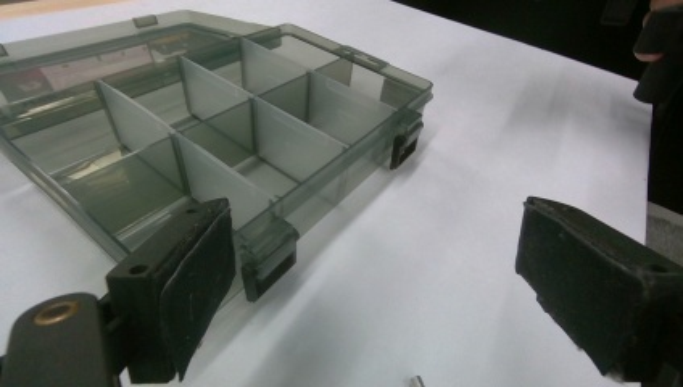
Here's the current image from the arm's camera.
straight-line distance the surface at (347, 268) to the box located at (242, 137) ... 9.3cm
the surface at (335, 250) to the surface at (490, 326) straight line ... 7.8cm
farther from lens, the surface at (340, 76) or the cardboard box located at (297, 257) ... no cardboard box in this image
